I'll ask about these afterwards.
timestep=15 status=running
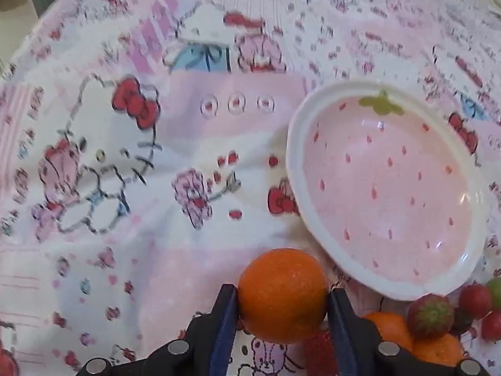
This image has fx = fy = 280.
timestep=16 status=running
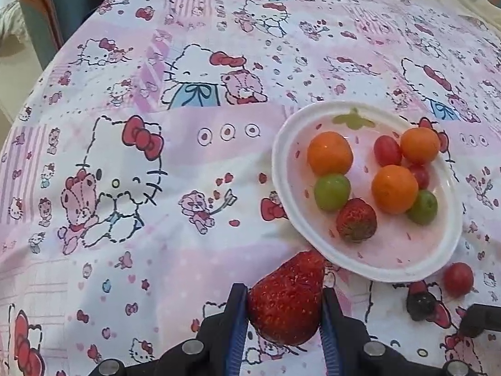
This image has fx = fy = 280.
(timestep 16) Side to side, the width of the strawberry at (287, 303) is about 29 mm.
